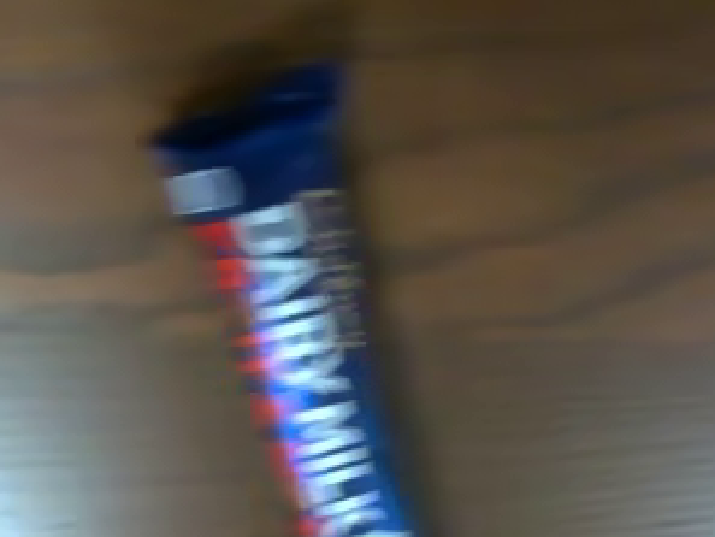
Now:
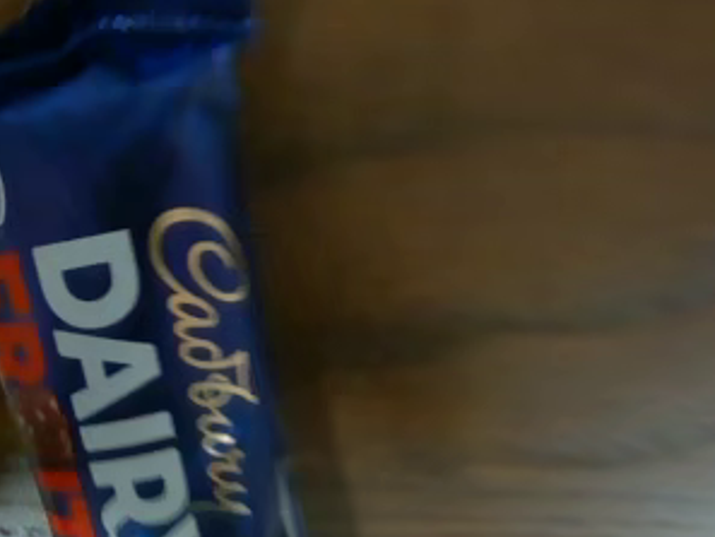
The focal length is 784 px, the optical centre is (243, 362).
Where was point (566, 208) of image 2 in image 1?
[515, 169]
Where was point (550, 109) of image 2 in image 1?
[499, 115]
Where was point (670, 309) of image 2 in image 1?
[583, 222]
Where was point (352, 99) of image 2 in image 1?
[389, 121]
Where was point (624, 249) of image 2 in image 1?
[551, 189]
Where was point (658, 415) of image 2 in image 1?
[585, 286]
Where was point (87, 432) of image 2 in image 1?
[273, 310]
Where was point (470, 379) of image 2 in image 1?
[470, 274]
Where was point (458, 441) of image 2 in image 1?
[467, 313]
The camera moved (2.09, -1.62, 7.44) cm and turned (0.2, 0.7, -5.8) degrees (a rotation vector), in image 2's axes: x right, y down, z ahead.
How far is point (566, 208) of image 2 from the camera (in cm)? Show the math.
In image 1: (515, 169)
Lens distortion: small
With the camera's turn undone = (515, 169) rotated by (-0.2, -0.7, 5.8) degrees = (522, 201)
Disparity in x = 522 − 566 = -44 px
Pixels from centre = 522 − 243 = 279 px
Depth = (focal length × move right − pixels from centre × move ahead) / disparity = (784 × 2.09 − 279 × 7.44) / (-44) = (1638.56 − 2075.76) / (-44) = -437.2 / (-44) = 9.9 cm
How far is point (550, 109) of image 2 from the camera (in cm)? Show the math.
In image 1: (499, 115)
Lens distortion: small
With the camera's turn undone = (499, 115) rotated by (-0.2, -0.7, 5.8) degrees = (512, 146)
Disparity in x = 512 − 550 = -38 px
Pixels from centre = 512 − 243 = 269 px
Depth = (focal length × move right − pixels from centre × move ahead) / disparity = (784 × 2.09 − 269 × 7.44) / (-38) = (1638.56 − 2001.36) / (-38) = -362.8 / (-38) = 9.5 cm
